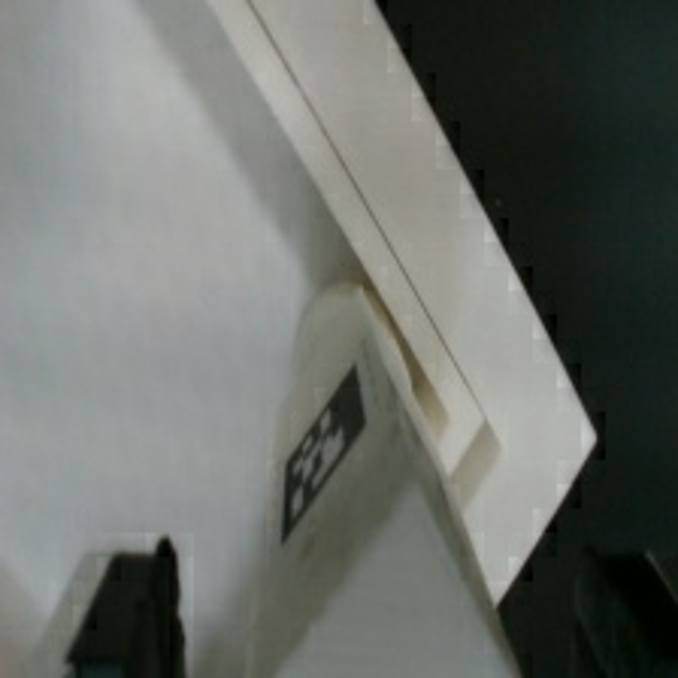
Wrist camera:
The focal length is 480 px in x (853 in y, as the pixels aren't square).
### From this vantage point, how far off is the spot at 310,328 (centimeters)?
approximately 14.4 cm

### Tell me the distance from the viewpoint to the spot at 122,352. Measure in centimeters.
approximately 14.9 cm

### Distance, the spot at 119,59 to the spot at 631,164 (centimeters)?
approximately 15.6 cm

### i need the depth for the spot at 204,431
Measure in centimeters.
approximately 15.5 cm

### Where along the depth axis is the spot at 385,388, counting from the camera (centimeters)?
approximately 8.7 cm

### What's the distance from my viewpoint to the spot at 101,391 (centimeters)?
approximately 15.0 cm

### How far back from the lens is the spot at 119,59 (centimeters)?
approximately 13.6 cm

